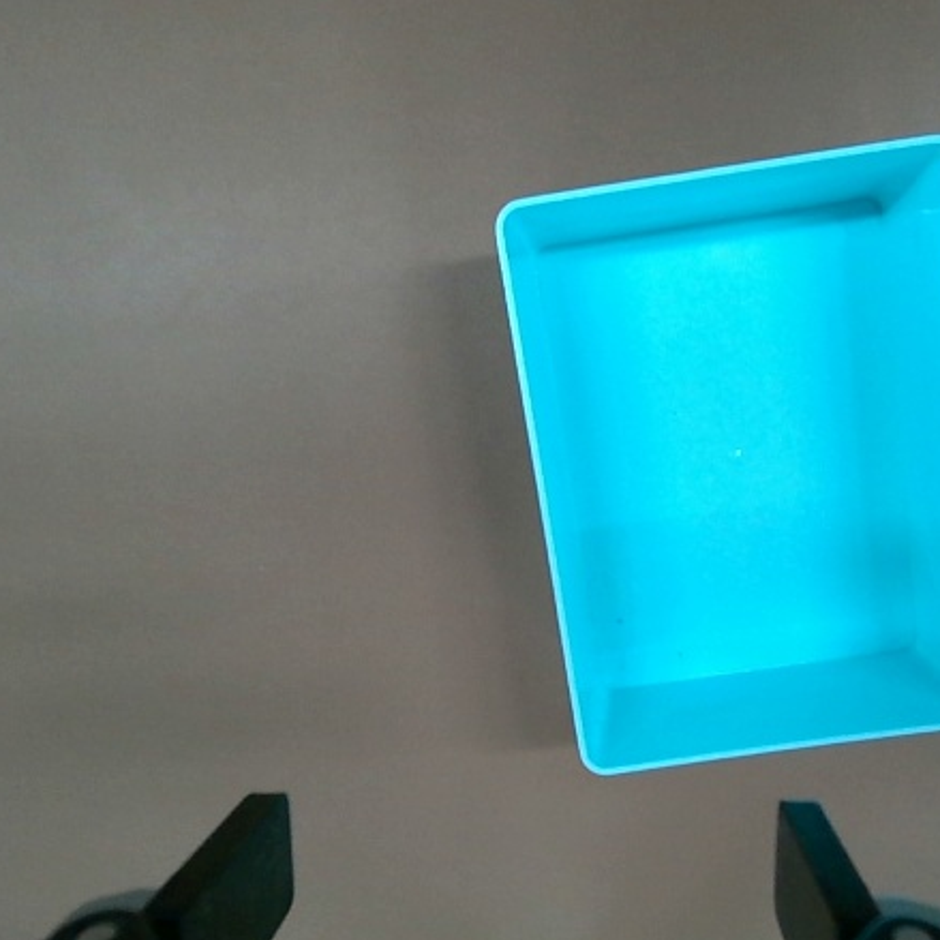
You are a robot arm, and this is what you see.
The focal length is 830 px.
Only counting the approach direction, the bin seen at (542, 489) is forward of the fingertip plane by 11 inches.
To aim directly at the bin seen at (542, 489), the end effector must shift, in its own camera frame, up.
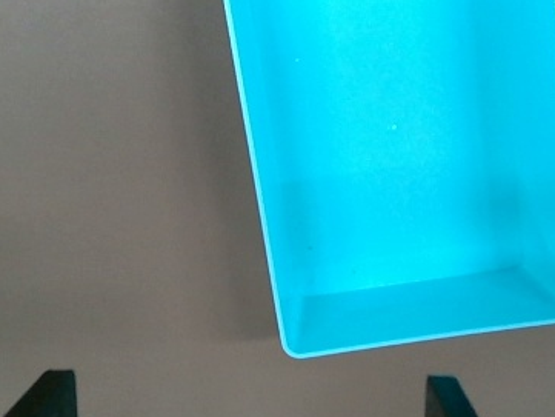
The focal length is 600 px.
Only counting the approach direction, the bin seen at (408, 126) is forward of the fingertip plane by 15 inches.
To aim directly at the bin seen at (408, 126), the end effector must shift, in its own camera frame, up.
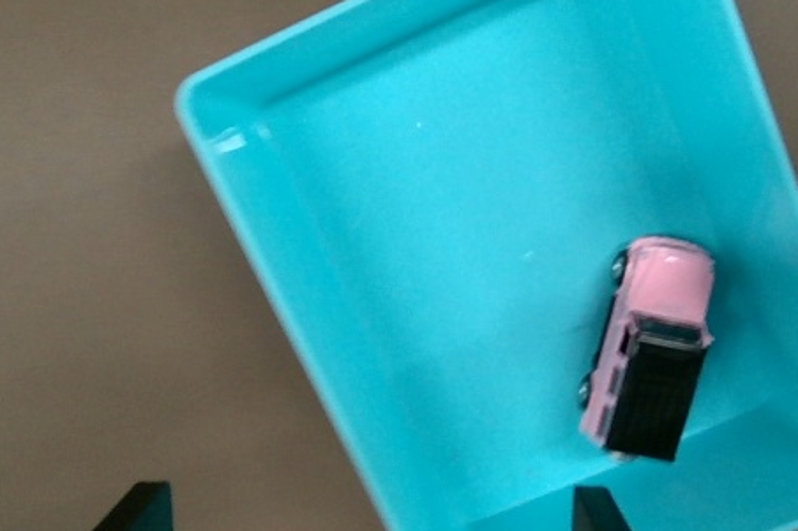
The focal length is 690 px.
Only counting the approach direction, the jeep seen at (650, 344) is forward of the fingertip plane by 8 inches.
